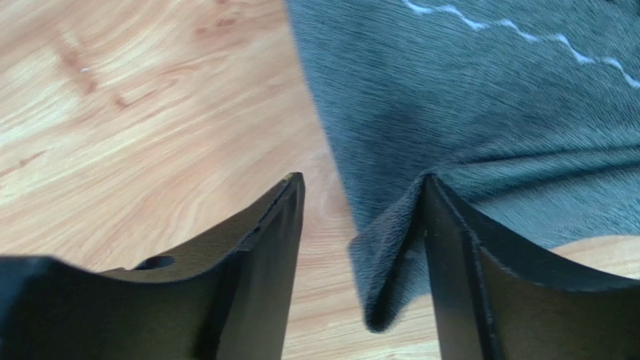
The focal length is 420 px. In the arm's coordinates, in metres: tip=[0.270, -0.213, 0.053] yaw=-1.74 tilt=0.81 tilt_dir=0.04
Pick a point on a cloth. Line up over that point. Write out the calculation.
Cloth: at (531, 31)
Spot straight below the gripper: (380, 169)
Gap right in the picture ≈ 0.059 m
Gap up in the picture ≈ 0.059 m
Picture right, in the arm's axes = (cos(yaw), sin(yaw)) = (cos(-1.74), sin(-1.74)) = (-0.168, -0.986)
Picture up, in the arm's axes = (-sin(yaw), cos(yaw)) = (0.986, -0.168)
Move = gap right · picture right + gap up · picture up = 0.059 · (-0.168, -0.986) + 0.059 · (0.986, -0.168) = (0.048, -0.068) m
Target = tip + move = (0.270, -0.213) + (0.048, -0.068) = (0.318, -0.281) m
Length of the move = √(0.048² + (-0.068)²) = 0.083 m
Lined up before the move (within 0.02 m)? 0.083 ≥ 0.02, so no
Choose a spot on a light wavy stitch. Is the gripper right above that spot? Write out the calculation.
Light wavy stitch: at (637, 84)
Spot straight below the gripper: (380, 169)
Gap right in the picture ≈ 0.096 m
Gap up in the picture ≈ 0.038 m
Picture right, in the arm's axes = (cos(yaw), sin(yaw)) = (cos(-1.74), sin(-1.74)) = (-0.168, -0.986)
Picture up, in the arm's axes = (-sin(yaw), cos(yaw)) = (0.986, -0.168)
Move = gap right · picture right + gap up · picture up = 0.096 · (-0.168, -0.986) + 0.038 · (0.986, -0.168) = (0.021, -0.101) m
Target = tip + move = (0.270, -0.213) + (0.021, -0.101) = (0.291, -0.314) m
Length of the move = √(0.021² + (-0.101)²) = 0.103 m
Lined up (within 0.02 m)? 0.103 ≥ 0.02, so no
